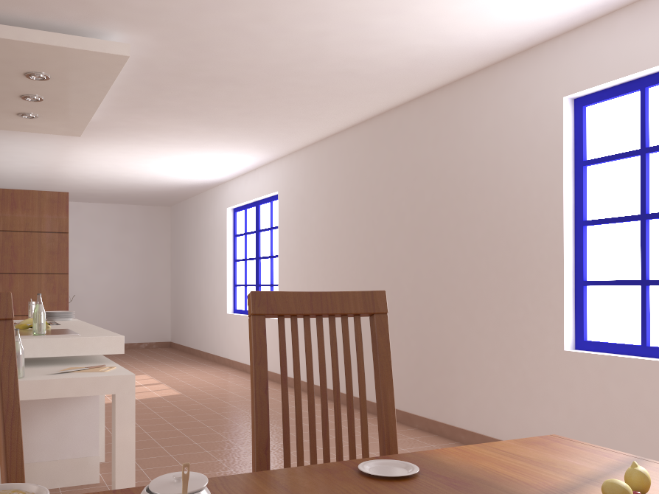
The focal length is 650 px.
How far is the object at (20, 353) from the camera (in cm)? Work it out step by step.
Opposite edges: (17, 328), (21, 378)
Actual size ≈ 23.3 cm
Size in pixels = sqrt((21 - 17)^2 + (378 - 328)^2) = 50 px
Depth = focal length * actual size / size in pixels = 650 * 23.3 / 50 = 302.9 cm
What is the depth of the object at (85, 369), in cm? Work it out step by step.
Opposite edges: (61, 370), (114, 368)
Actual size ≈ 27.2 cm
Size in pixels = sqrt((114 - 61)^2 + (370 - 368)^2) = 53 px
Depth = focal length * actual size / size in pixels = 650 * 27.2 / 53 = 333.6 cm
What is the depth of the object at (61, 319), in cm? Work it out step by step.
Opposite edges: (46, 319), (73, 319)
Actual size ≈ 22.3 cm
Size in pixels = 73 - 46 = 27 px
Depth = focal length * actual size / size in pixels = 650 * 22.3 / 27 = 536.9 cm
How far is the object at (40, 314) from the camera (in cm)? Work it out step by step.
Opposite edges: (39, 293), (39, 335)
Actual size ≈ 23.6 cm
Size in pixels = 335 - 293 = 42 px
Depth = focal length * actual size / size in pixels = 650 * 23.6 / 42 = 365.2 cm
